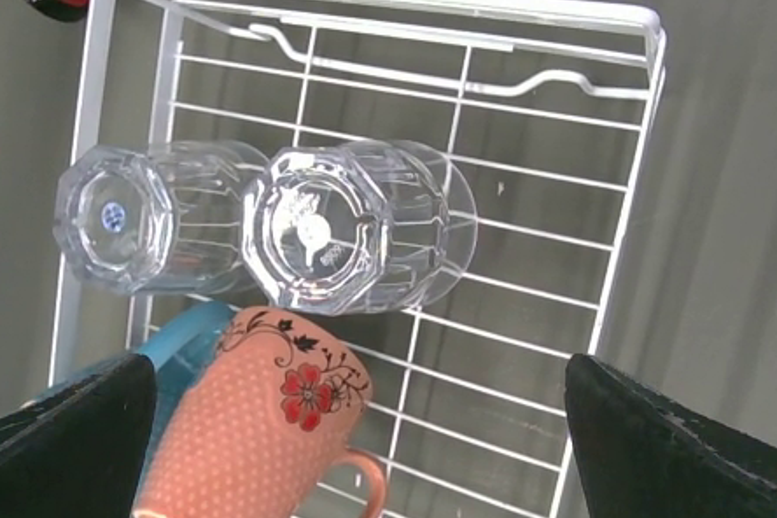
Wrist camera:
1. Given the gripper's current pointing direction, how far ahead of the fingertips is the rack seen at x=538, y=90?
21.5 cm
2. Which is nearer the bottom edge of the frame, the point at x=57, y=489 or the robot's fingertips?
the point at x=57, y=489
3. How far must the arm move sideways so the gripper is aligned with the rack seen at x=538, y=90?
right: 8.7 cm
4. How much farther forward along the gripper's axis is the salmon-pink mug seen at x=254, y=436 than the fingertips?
5.2 cm
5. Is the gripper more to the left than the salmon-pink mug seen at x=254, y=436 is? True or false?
false
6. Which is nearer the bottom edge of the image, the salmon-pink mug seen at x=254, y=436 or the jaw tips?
the salmon-pink mug seen at x=254, y=436
